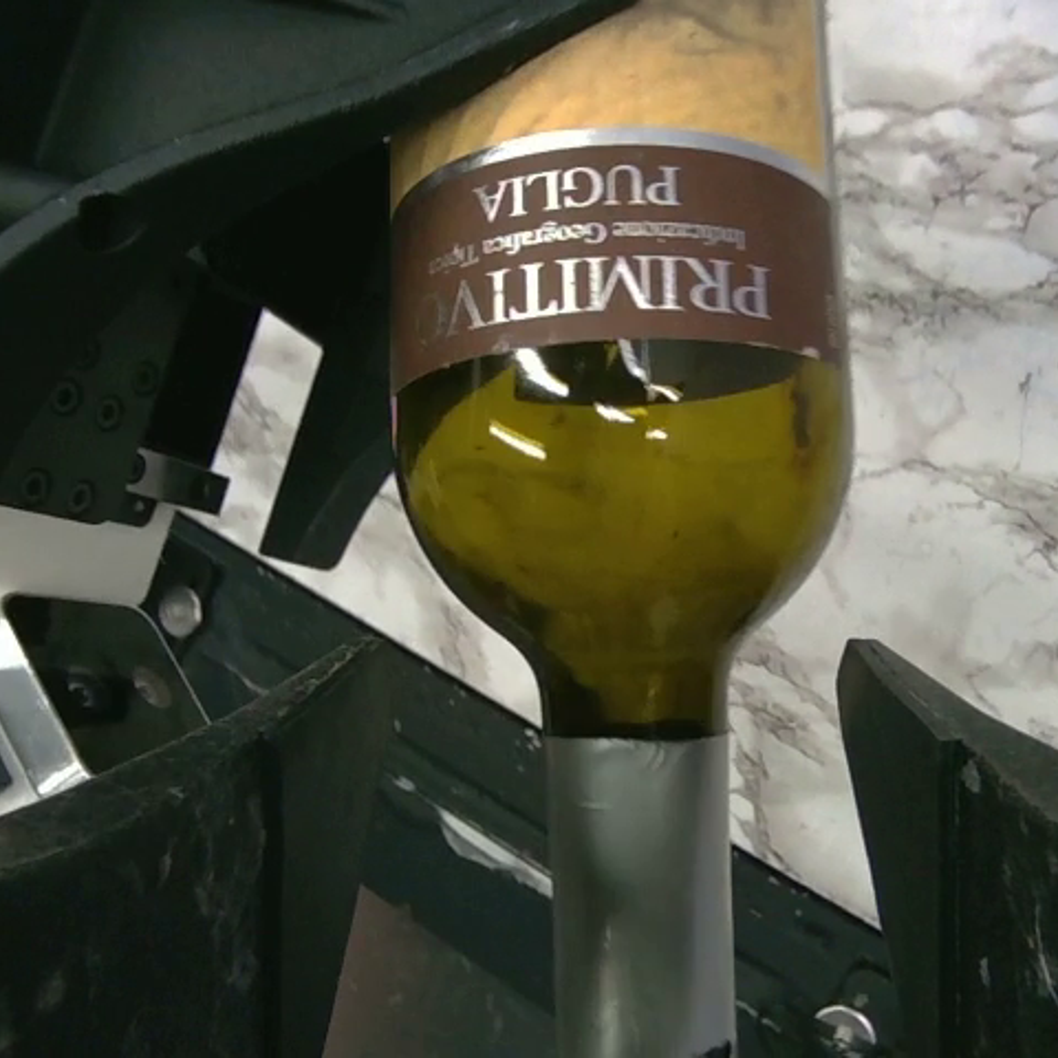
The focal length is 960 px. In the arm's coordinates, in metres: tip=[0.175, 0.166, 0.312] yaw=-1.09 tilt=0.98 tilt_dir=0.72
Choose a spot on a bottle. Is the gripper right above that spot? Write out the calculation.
Bottle: at (618, 265)
Where the gripper would land: (619, 656)
Gap right in the picture: about 0.010 m
Gap up in the picture: about 0.052 m
Picture right, in the arm's axes = (cos(yaw), sin(yaw)) = (cos(-1.09), sin(-1.09)) = (0.462, -0.887)
Picture up, in the arm's axes = (-sin(yaw), cos(yaw)) = (0.887, 0.462)
Move = gap right * picture right + gap up * picture up = 0.010 * (0.462, -0.887) + 0.052 * (0.887, 0.462) = (0.051, 0.015) m
New position = tip + move = (0.175, 0.166) + (0.051, 0.015) = (0.226, 0.181) m
Distance to move = sqrt(0.051^2 + 0.015^2) = 0.053 m
Lined up (within 0.02 m)? 0.053 >= 0.02, so no
